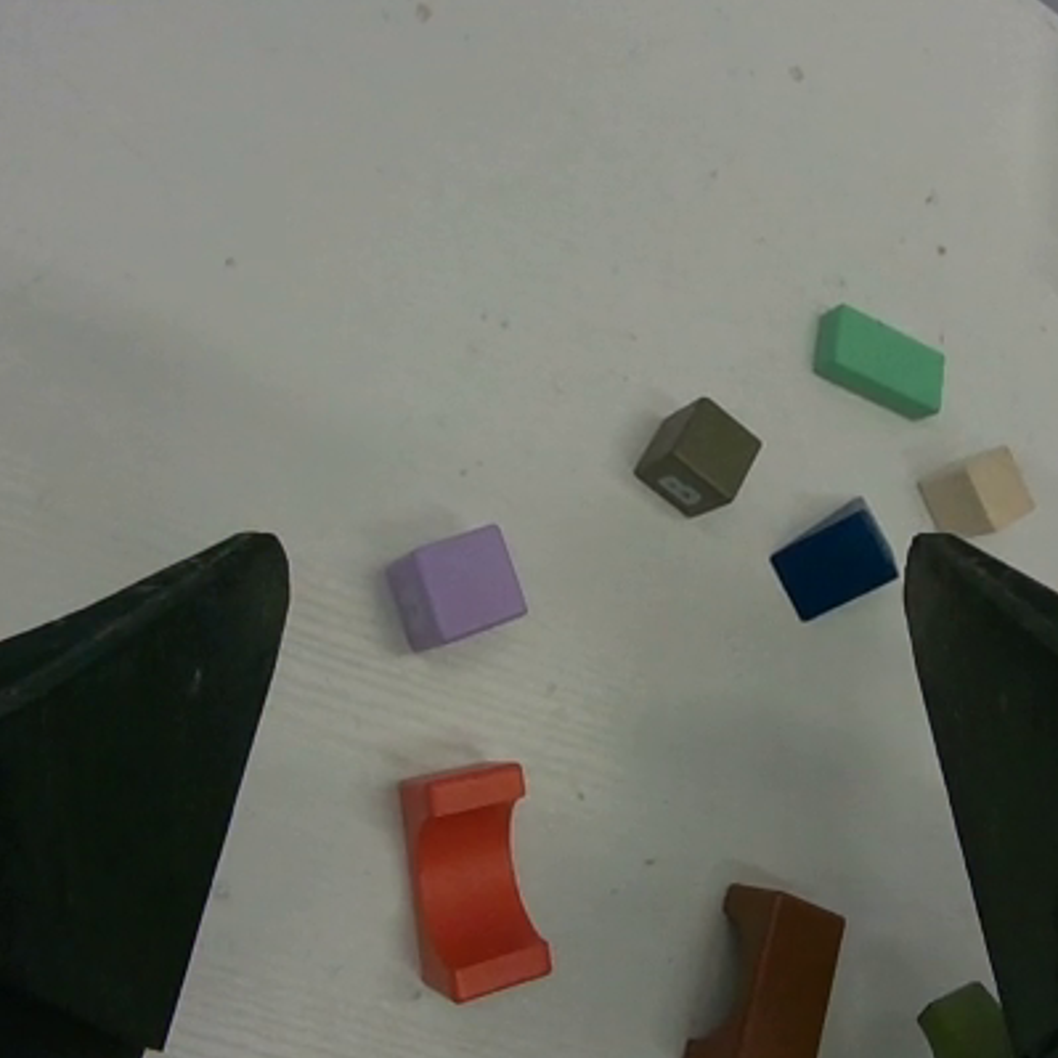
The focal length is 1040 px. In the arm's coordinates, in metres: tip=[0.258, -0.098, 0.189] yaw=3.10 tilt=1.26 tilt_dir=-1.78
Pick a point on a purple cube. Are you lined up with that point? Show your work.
Purple cube: pixel (452, 587)
Going straight down, the gripper lands at: (318, 735)
Gap right in the picture ≈ 0.028 m
Gap up in the picture ≈ 0.041 m
Picture right, in the arm's axes = (cos(yaw), sin(yaw)) = (cos(3.10), sin(3.10)) = (-0.999, 0.042)
Picture up, in the arm's axes = (-sin(yaw), cos(yaw)) = (-0.042, -0.999)
Move = gap right * picture right + gap up * picture up = 0.028 * (-0.999, 0.042) + 0.041 * (-0.042, -0.999) = (-0.030, -0.040) m
Target = tip + move = (0.258, -0.098) + (-0.030, -0.040) = (0.228, -0.138) m
Distance to move = sqrt((-0.030)^2 + (-0.040)^2) = 0.050 m
Lined up (within 0.02 m)? 0.050 >= 0.02, so no
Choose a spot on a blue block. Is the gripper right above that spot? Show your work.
Blue block: pixel (841, 560)
Going straight down, the gripper lands at: (318, 735)
Gap right in the picture ≈ 0.184 m
Gap up in the picture ≈ 0.071 m
Picture right, in the arm's axes = (cos(yaw), sin(yaw)) = (cos(3.10), sin(3.10)) = (-0.999, 0.042)
Picture up, in the arm's axes = (-sin(yaw), cos(yaw)) = (-0.042, -0.999)
Move = gap right * picture right + gap up * picture up = 0.184 * (-0.999, 0.042) + 0.071 * (-0.042, -0.999) = (-0.187, -0.063) m
Target = tip + move = (0.258, -0.098) + (-0.187, -0.063) = (0.071, -0.161) m
Distance to move = sqrt((-0.187)^2 + (-0.063)^2) = 0.197 m
Lined up (within 0.02 m)? 0.197 >= 0.02, so no
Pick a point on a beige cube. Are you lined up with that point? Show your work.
Beige cube: pixel (977, 494)
Going straight down, the gripper lands at: (318, 735)
Gap right in the picture ≈ 0.247 m
Gap up in the picture ≈ 0.103 m
Picture right, in the arm's axes = (cos(yaw), sin(yaw)) = (cos(3.10), sin(3.10)) = (-0.999, 0.042)
Picture up, in the arm's axes = (-sin(yaw), cos(yaw)) = (-0.042, -0.999)
Move = gap right * picture right + gap up * picture up = 0.247 * (-0.999, 0.042) + 0.103 * (-0.042, -0.999) = (-0.251, -0.093) m
Target = tip + move = (0.258, -0.098) + (-0.251, -0.093) = (0.007, -0.191) m
Distance to move = sqrt((-0.251)^2 + (-0.093)^2) = 0.268 m
Lined up (within 0.02 m)? 0.268 >= 0.02, so no
